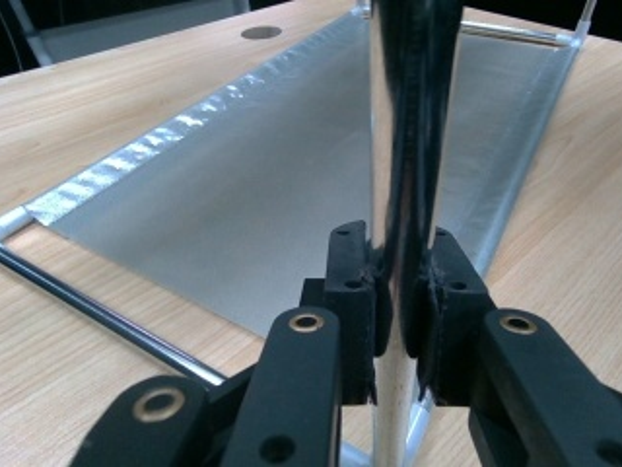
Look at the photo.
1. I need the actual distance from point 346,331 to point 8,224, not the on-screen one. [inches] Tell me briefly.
About 11 inches apart.
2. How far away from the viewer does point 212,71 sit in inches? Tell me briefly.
Its depth is about 17 inches.
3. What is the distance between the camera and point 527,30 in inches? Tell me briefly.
Point 527,30 sits about 18 inches away.
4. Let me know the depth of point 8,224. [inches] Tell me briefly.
Around 11 inches.
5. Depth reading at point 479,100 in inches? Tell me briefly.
Depth: 14 inches.
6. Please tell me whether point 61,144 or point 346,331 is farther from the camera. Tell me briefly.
I'd go with point 61,144.
